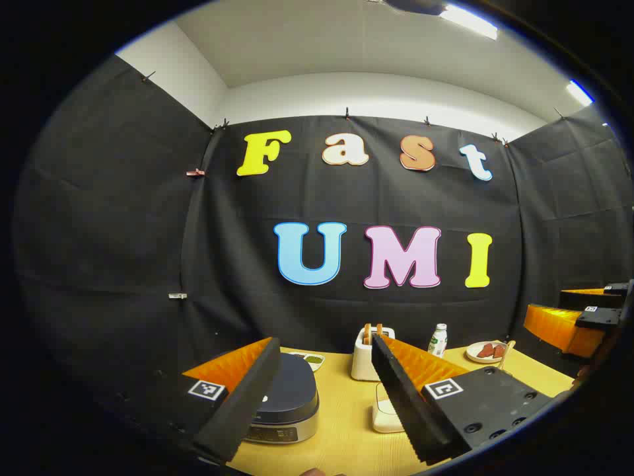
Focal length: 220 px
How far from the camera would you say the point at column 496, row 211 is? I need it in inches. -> 30.0 in
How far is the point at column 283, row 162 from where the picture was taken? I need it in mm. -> 1026 mm
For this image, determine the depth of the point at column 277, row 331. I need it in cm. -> 89.8 cm
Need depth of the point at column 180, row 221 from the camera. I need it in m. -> 0.947 m
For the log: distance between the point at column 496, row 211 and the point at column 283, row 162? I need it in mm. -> 1130 mm
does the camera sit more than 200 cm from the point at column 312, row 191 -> no
